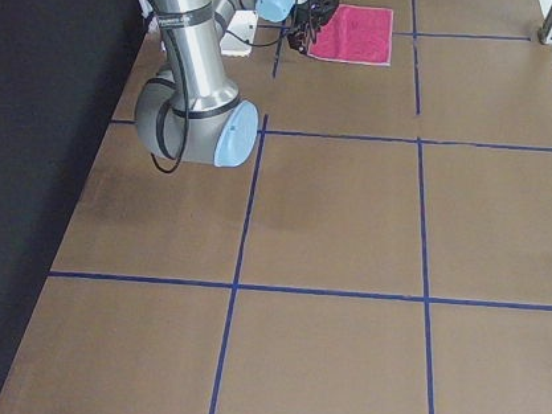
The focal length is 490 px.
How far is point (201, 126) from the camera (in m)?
0.801
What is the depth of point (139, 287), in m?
1.022
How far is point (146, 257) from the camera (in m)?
1.060
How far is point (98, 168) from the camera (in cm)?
118.9
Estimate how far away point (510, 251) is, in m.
1.069
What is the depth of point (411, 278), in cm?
103.2
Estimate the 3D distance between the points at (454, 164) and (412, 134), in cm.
13.4
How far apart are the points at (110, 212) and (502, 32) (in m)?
1.195
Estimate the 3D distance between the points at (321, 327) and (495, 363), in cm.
34.2
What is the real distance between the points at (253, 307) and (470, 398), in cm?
44.8
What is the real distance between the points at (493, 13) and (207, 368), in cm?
127.0
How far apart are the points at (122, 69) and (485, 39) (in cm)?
110.8
